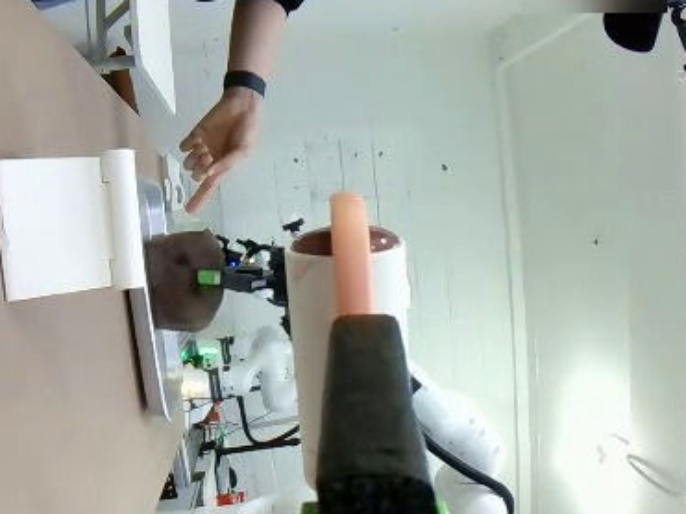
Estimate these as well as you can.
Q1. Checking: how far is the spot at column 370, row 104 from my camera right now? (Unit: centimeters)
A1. I'd estimate 402.4 cm.

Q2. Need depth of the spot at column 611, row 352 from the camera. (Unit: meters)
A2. Estimated at 3.022 m.

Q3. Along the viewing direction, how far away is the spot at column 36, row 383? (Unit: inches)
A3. Roughly 18.9 in.

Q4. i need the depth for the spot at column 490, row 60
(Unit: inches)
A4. 160.9 in, roughly.

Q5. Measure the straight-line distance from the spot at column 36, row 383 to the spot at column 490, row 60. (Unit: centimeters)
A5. About 402.8 cm.

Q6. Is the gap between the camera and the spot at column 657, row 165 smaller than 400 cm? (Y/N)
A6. Y

